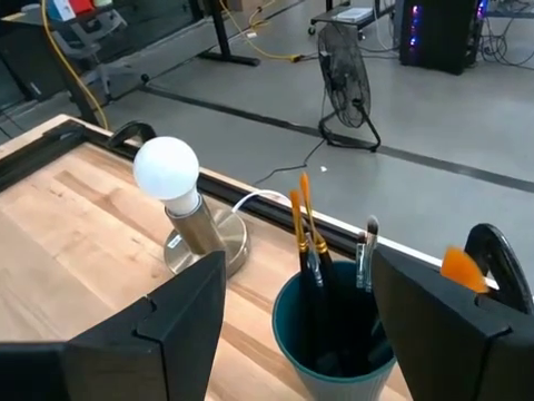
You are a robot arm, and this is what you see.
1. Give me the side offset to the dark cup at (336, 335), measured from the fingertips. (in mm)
The left/right displacement of the dark cup at (336, 335) relative to the tool tip is 34mm right.
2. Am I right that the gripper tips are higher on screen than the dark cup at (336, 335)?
Yes.
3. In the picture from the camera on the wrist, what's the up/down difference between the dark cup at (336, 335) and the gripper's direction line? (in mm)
Looking through the wrist camera, the vertical separation between the gripper's forward line and the dark cup at (336, 335) is 118mm down.
